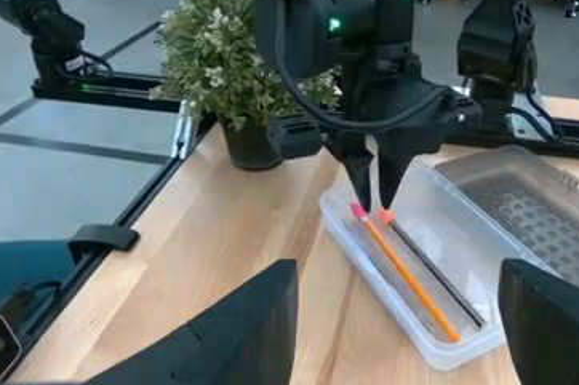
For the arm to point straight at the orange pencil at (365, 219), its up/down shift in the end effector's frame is 15.5 centimetres down.
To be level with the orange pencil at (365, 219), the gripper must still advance 38.0 centimetres.
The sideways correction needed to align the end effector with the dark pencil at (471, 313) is 9.2 centimetres to the right.
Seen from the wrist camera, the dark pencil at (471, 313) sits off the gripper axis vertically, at 19.3 centimetres down.
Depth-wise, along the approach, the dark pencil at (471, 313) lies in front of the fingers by 27.1 centimetres.
